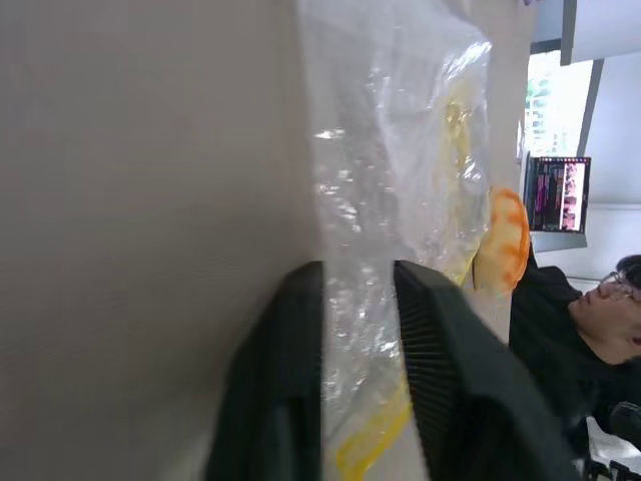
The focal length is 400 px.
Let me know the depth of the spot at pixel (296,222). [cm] 9.3 centimetres
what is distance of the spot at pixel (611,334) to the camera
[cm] 90.5 centimetres
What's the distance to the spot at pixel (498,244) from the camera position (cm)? 30.8 centimetres
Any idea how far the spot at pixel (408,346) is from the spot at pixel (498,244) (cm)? 25.4 centimetres
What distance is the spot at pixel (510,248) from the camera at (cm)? 30.9 centimetres
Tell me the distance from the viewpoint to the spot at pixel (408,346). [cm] 8.4 centimetres
